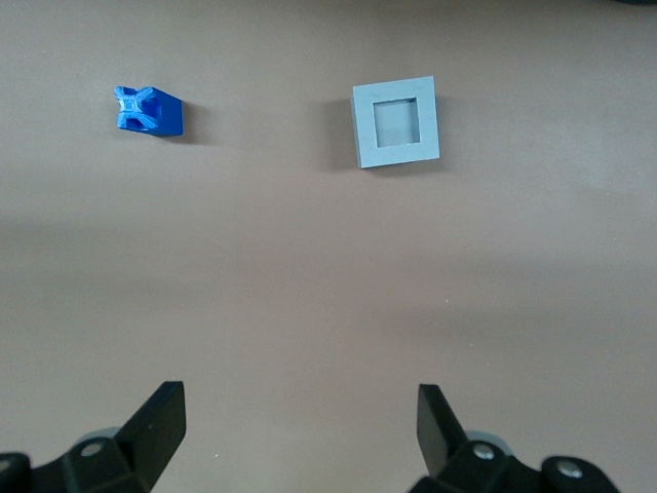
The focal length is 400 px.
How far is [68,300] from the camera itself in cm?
56.3

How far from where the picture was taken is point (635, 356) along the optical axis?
58.7cm

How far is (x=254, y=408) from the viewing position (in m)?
0.598

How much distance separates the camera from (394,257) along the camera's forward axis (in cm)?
55.6

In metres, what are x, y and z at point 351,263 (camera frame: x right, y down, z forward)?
(0.026, 0.023, 0.557)

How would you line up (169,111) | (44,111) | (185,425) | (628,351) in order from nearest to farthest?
(185,425)
(169,111)
(44,111)
(628,351)

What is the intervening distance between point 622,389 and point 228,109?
27.83 inches

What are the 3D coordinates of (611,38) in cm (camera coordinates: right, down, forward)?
(35.8, -26.9, 50.5)

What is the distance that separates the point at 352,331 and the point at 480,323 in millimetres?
188

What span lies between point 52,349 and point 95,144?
0.309 meters

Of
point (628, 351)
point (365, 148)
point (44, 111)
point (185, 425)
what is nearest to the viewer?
point (185, 425)

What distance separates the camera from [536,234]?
21.72 inches

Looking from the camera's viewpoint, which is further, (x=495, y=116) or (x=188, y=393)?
(x=188, y=393)

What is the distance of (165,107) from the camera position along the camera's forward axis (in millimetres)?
469

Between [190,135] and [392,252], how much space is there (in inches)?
12.43

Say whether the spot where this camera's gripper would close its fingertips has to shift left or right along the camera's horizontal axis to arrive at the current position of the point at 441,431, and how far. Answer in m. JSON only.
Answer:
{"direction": "right", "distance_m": 0.040}

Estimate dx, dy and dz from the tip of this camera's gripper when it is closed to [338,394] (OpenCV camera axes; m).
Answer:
(0.017, 0.170, 0.440)

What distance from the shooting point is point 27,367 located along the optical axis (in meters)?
0.582

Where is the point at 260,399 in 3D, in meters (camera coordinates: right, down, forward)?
(-0.110, 0.230, 0.596)

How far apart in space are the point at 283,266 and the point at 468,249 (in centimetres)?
26.1

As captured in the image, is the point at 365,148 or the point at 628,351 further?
the point at 628,351

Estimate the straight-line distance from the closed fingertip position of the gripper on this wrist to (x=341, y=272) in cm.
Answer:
40.6

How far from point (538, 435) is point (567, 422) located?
0.158 ft

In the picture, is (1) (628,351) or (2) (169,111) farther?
(1) (628,351)

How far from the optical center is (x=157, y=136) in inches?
20.24

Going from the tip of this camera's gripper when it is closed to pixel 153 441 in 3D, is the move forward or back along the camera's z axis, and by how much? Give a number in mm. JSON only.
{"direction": "back", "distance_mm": 42}

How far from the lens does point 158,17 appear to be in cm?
49.6
